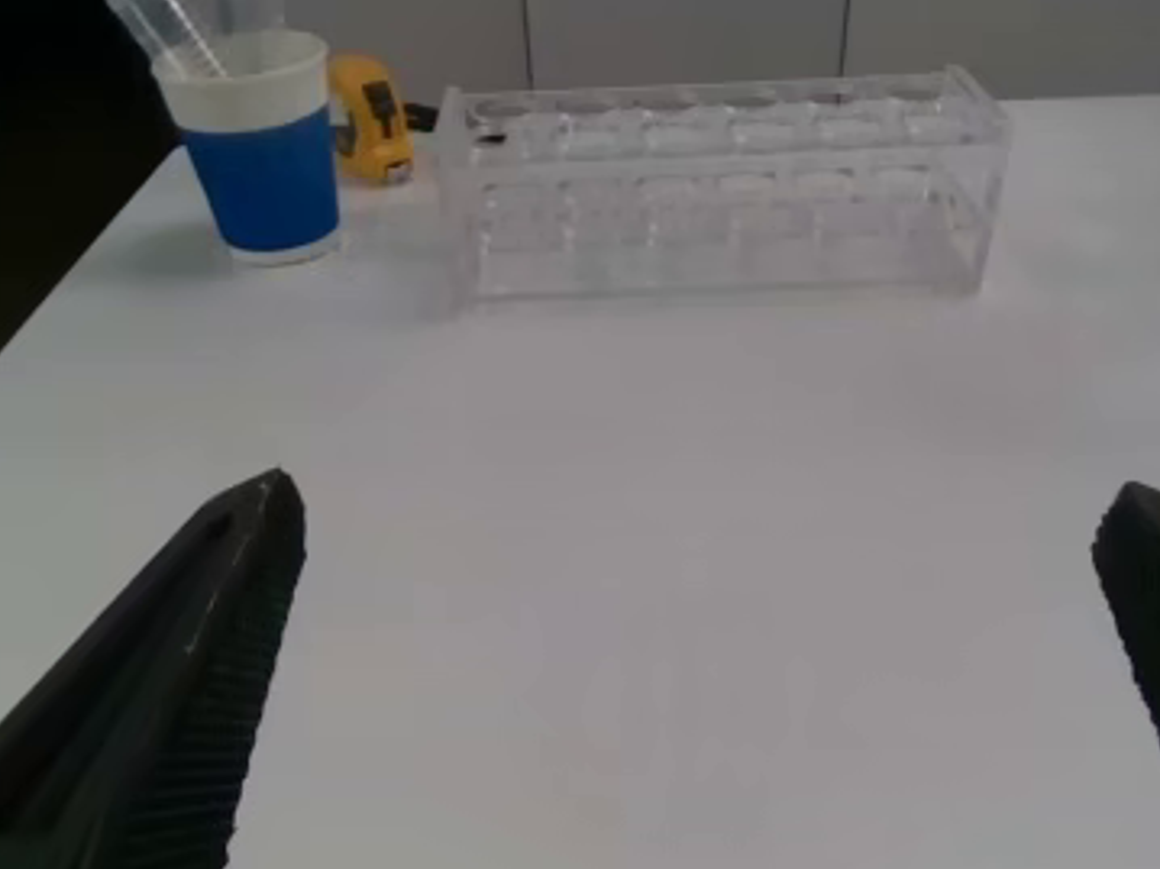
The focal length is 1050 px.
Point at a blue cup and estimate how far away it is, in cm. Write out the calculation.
Location: (250, 117)
Endpoints: (237, 48), (294, 260)
Size in pixels = √((294 - 237)² + (260 - 48)²) = 220 px
Real size ≈ 9.9 cm
Distance = focal length · real size / size in pixels = 1050 · 9.9 / 220 = 47.2 cm
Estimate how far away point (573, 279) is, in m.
0.47
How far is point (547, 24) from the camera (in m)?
1.27
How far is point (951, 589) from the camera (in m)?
0.32
